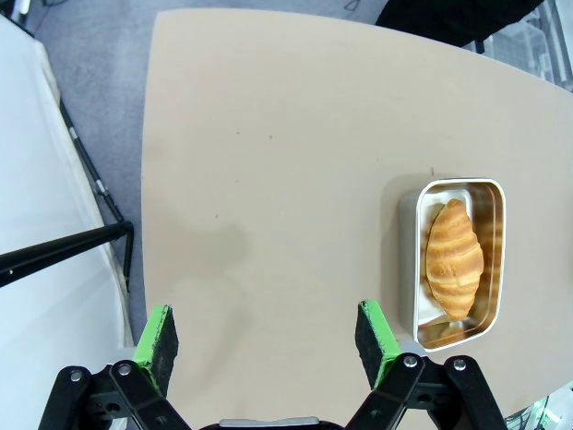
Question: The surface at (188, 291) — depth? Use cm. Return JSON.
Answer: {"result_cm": 32.8}

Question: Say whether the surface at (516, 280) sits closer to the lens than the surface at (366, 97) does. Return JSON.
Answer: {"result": false}

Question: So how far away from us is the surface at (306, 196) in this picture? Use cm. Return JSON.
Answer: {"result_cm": 34.2}

